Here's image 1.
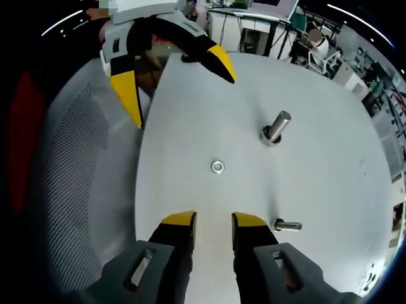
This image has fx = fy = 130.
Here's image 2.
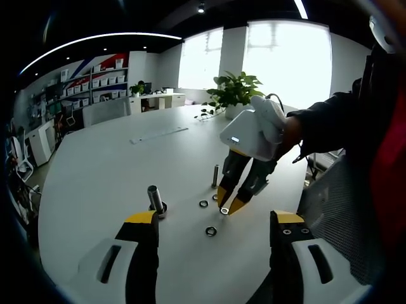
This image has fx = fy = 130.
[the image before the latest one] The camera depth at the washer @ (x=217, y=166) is 195 mm.
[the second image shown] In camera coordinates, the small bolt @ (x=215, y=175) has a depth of 293 mm.
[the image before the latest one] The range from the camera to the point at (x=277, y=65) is 347 mm.
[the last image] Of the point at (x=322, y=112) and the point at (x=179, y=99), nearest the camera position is the point at (x=322, y=112).
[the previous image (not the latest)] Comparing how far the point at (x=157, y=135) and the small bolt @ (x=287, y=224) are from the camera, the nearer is the small bolt @ (x=287, y=224).
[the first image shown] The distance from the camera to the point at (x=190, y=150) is 206 mm.
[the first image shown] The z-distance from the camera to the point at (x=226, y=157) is 202 mm.
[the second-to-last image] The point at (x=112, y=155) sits 177 mm from the camera.
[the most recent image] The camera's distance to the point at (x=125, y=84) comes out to 3713 mm.
